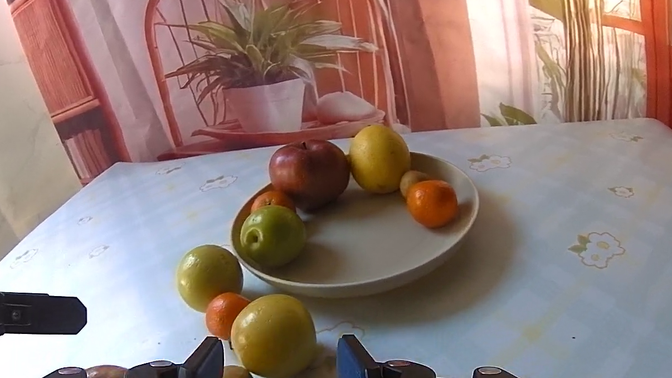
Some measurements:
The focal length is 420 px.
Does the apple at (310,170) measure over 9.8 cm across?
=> no
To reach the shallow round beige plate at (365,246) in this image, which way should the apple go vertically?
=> down
